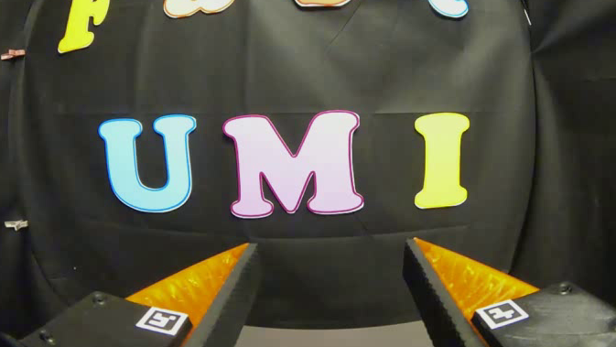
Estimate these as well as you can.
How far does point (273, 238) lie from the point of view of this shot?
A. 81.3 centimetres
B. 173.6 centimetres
A.
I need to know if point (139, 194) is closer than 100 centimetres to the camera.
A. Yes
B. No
A.
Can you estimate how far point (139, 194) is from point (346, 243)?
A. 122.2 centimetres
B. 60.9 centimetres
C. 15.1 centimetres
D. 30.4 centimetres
B.
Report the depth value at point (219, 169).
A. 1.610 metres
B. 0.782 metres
B.
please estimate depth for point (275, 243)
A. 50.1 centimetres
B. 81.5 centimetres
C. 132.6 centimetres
B.
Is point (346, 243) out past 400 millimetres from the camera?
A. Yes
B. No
A.
